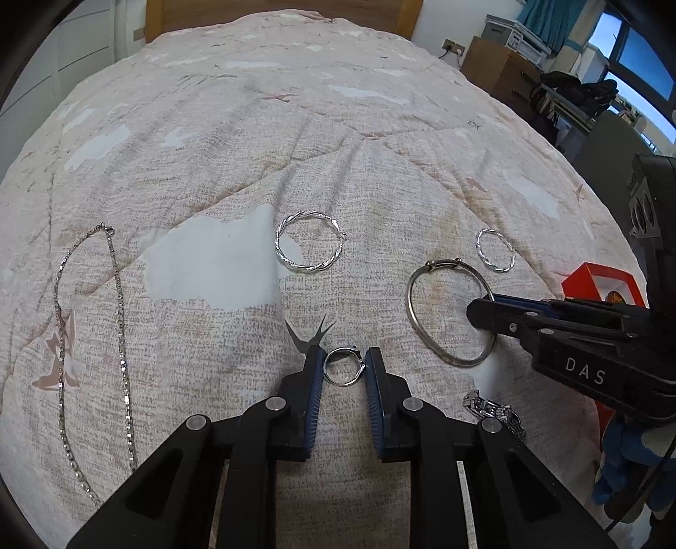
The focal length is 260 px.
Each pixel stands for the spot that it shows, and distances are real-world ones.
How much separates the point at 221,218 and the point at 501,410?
0.19 metres

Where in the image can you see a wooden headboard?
[218, 10]

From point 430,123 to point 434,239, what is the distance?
235 millimetres

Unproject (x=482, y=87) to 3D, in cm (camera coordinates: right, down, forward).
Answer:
(87.1, -125.2, 108.5)

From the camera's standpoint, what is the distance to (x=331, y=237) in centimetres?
14.3

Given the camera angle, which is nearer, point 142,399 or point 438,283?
point 142,399

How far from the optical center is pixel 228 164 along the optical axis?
0.16 meters

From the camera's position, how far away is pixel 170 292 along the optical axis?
0.349 ft

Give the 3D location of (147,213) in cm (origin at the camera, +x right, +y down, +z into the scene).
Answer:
(-12.5, -4.8, 12.7)

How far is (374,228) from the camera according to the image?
0.15m

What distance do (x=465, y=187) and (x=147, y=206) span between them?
10.06 inches

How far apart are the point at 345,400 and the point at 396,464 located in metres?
0.04

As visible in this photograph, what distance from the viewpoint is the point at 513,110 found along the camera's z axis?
110.9 cm

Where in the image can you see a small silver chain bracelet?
(492, 412)

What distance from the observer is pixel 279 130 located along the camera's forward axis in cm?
19.4

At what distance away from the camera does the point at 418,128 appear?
262 millimetres

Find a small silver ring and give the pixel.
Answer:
(343,368)

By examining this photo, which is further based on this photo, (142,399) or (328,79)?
(328,79)

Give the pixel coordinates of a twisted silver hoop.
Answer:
(309, 246)

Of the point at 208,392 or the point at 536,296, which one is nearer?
the point at 208,392

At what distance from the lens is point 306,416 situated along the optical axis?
0.07 m

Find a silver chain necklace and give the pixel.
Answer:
(60, 331)
